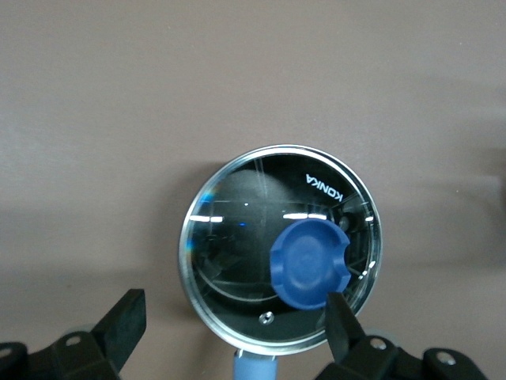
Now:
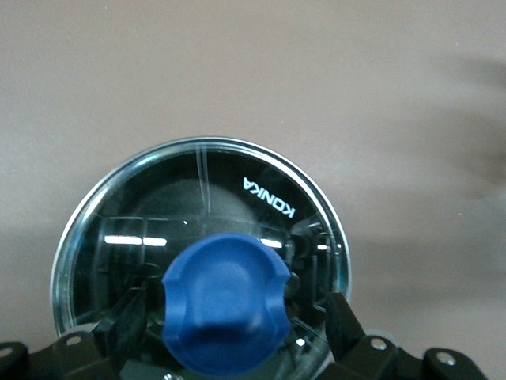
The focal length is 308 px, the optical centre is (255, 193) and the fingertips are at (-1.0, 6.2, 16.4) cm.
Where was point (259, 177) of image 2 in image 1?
[317, 173]
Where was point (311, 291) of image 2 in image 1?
[356, 252]
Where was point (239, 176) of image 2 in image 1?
[303, 173]
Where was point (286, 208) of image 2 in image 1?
[337, 195]
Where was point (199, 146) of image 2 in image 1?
[272, 152]
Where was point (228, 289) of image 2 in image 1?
[308, 254]
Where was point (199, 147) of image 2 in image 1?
[273, 153]
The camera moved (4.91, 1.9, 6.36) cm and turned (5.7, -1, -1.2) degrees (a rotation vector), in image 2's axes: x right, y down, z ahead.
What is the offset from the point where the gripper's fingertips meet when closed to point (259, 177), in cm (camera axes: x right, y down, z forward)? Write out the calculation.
Match in image 1: (317, 173)
Lens distortion: small
Without the rotation = (317, 173) rotated by (-5.7, 1, 1.2) degrees = (323, 205)
Disparity in x = 323 - 259 = 64 px
Pixels from centre = 323 - 255 = 68 px
Depth = (focal length × move right - pixels from centre × move ahead) / disparity = (308 × 4.91 - 68 × 6.36) / 64 = (1512.28 - 432.48) / 64 = 1079.8 / 64 = 16.9 cm
Right of the camera = (x - centre x) × depth / focal length = (259 - 255) × 16.9 / 308 = 0.2 cm
Down from the camera = (y - centre y) × depth / focal length = (177 - 193) × 16.9 / 308 = -0.9 cm
Offset = (right, down, depth) - fingertips = (0.2, -0.9, 16.9) - (-1.0, 6.2, 16.4) = (1.2, -7.1, 0.5) cm
Between the fingers? no
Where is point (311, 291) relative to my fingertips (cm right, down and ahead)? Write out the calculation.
Match in image 1: (356, 252)
Lens distortion: small
Without the rotation = (356, 252) rotated by (-5.7, 1, 1.2) degrees = (363, 287)
Disparity in x = 363 - 311 = 52 px
Pixels from centre = 363 - 255 = 108 px
Depth = (focal length × move right - pixels from centre × move ahead) / disparity = (308 × 4.91 - 108 × 6.36) / 52 = (1512.28 - 686.88) / 52 = 825.4 / 52 = 15.9 cm
Right of the camera = (x - centre x) × depth / focal length = (311 - 255) × 15.9 / 308 = 2.9 cm
Down from the camera = (y - centre y) × depth / focal length = (291 - 193) × 15.9 / 308 = 5.1 cm
Offset = (right, down, depth) - fingertips = (2.9, 5.1, 15.9) - (-1.0, 6.2, 16.4) = (3.9, -1.1, -0.5) cm
Between the fingers? maybe
